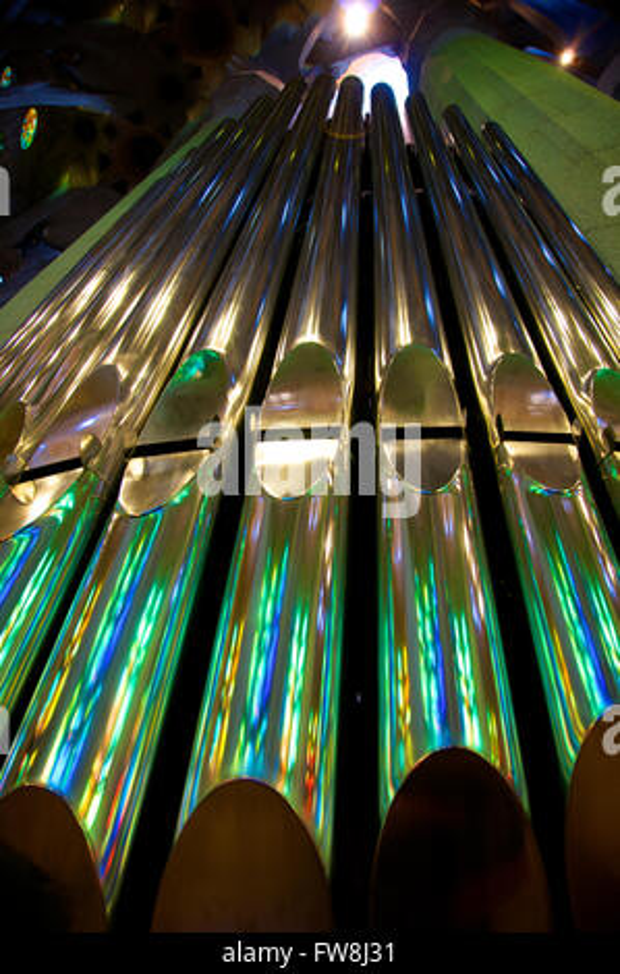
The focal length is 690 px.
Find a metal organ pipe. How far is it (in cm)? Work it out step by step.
Position in the image: (278, 614)
Opposite edges: (241, 925), (353, 79)
Size in the image = √((353 − 241)² + (925 − 79)²) = 853 px
True size ≈ 100.0 cm
Depth = focal length × true size / size in the image = 690 × 100.0 / 853 = 80.9 cm
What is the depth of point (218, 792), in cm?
70.0
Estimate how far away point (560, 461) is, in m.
1.044
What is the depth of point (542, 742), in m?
0.942
